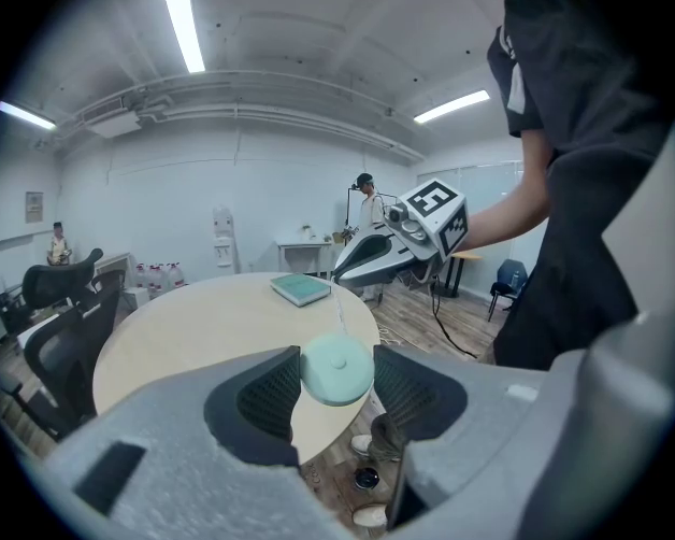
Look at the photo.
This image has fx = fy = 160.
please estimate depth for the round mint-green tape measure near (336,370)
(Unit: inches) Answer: About 3.6 in.
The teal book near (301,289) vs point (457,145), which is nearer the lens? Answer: The teal book near (301,289).
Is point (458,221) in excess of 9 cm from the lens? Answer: Yes.
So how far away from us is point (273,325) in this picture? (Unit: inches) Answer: About 19.3 in.
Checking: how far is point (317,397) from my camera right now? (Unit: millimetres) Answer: About 84 mm.
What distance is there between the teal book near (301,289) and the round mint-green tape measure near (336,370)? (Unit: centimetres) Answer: About 58.8 cm.
